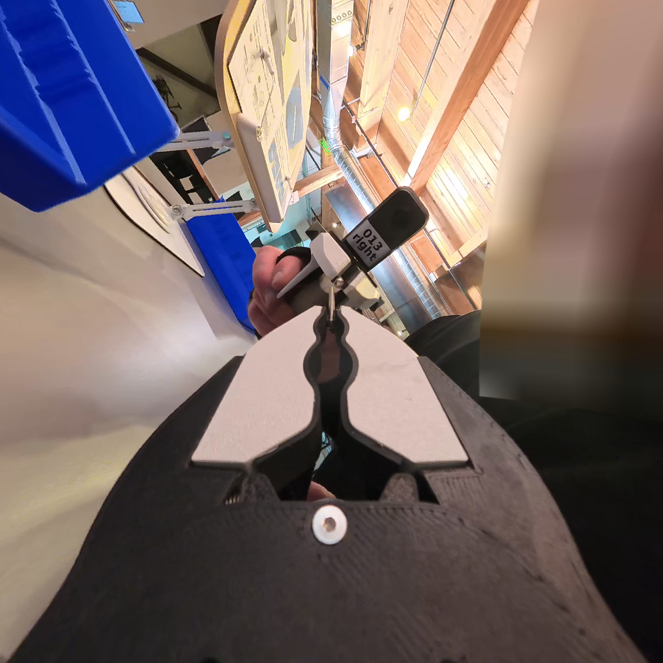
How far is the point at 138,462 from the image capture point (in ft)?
0.204

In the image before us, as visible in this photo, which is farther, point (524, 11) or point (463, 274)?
point (463, 274)

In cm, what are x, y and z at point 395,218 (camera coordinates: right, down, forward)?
(6.2, -11.0, 27.1)

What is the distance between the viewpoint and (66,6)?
15.0 cm

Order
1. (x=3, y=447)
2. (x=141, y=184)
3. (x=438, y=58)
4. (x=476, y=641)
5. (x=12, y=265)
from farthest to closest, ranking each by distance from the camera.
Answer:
(x=438, y=58) → (x=141, y=184) → (x=12, y=265) → (x=3, y=447) → (x=476, y=641)

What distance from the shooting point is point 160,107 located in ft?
0.469

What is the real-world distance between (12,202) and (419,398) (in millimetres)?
239

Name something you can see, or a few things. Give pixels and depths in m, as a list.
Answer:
- blue bin [71,100]: 0.138 m
- wood-plank ceiling [448,118]: 2.873 m
- silver duct [344,161]: 4.348 m

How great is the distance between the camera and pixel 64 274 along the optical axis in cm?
16.7

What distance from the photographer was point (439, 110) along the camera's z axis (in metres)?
2.756

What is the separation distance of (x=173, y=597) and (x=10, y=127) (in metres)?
0.158

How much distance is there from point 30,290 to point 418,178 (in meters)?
4.311

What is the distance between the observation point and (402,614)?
40mm

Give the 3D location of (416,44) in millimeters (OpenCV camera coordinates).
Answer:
(938, -3152, 3054)

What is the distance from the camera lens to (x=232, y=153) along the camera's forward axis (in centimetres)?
479.5

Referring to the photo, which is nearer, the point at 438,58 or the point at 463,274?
the point at 438,58

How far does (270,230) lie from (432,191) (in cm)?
420.7

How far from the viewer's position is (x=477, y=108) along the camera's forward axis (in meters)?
2.791
